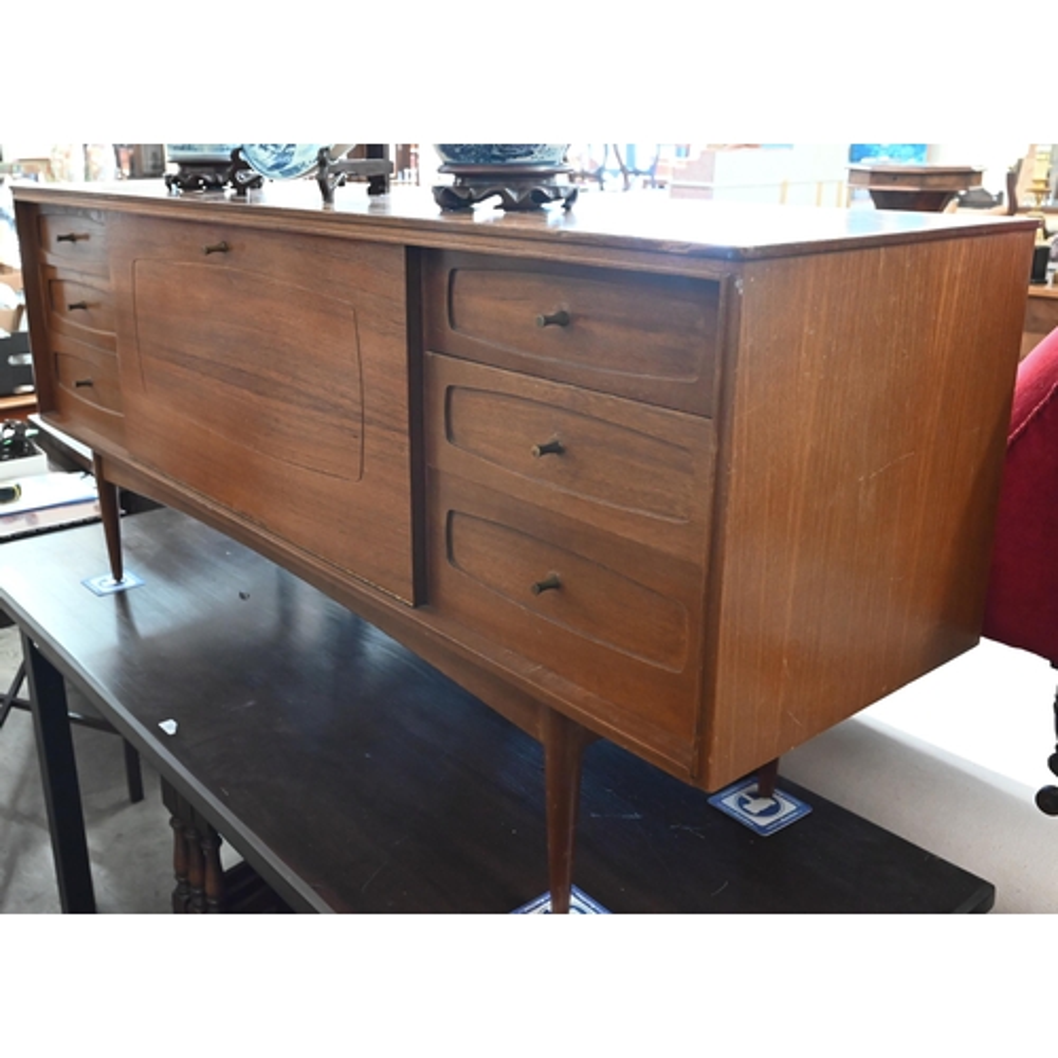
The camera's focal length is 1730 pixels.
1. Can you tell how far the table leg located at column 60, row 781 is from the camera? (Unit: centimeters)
about 337.4 centimeters
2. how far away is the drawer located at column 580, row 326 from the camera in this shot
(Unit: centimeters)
about 192.4 centimeters
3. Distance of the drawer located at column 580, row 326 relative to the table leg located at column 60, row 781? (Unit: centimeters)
about 188.5 centimeters
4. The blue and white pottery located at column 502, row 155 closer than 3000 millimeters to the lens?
yes
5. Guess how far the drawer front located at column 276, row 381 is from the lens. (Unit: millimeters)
about 2431 millimeters
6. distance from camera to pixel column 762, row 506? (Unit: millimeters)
about 1843 millimeters
